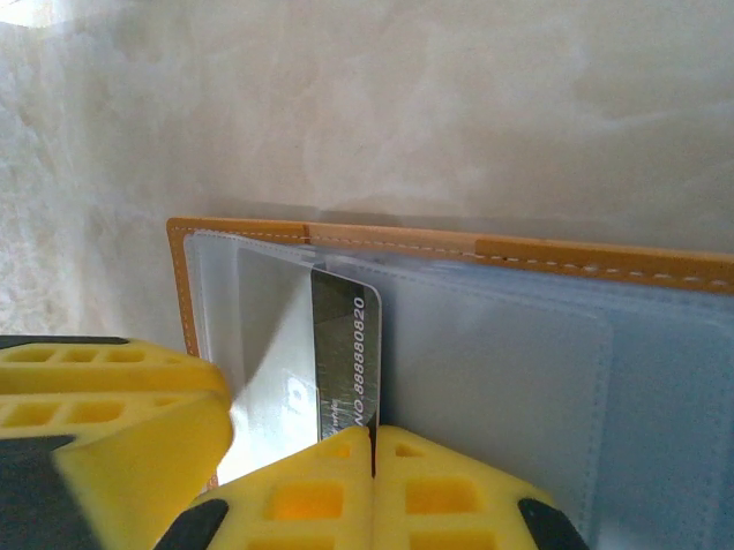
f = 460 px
[INFO] the sleeve at (495, 356) depth from viewpoint: 7.7 cm
[INFO] the point at (554, 39) distance from lens: 6.9 cm
[INFO] range to the point at (201, 91): 13.1 cm
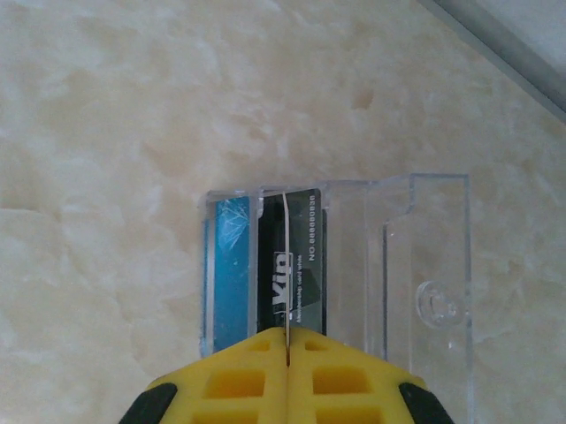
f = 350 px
[INFO] the point at (387, 41) depth from viewpoint: 23.3 cm
[INFO] the thin edge-on card at (286, 265) distance from lens: 15.6 cm
[INFO] range to the point at (309, 169): 21.8 cm
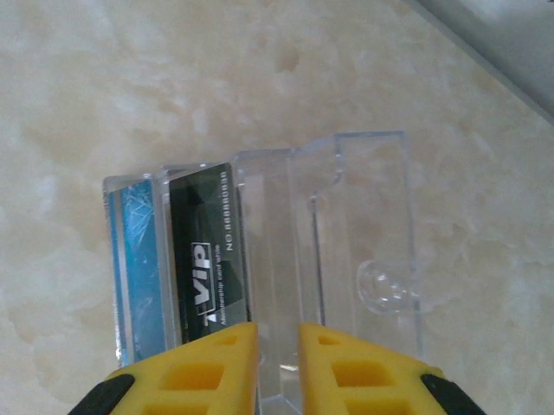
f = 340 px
[INFO] the blue card at (139, 269) depth from viewpoint: 13.9 cm
[INFO] the black VIP card at (209, 260) distance from lens: 12.5 cm
[INFO] range to the point at (33, 73): 16.1 cm
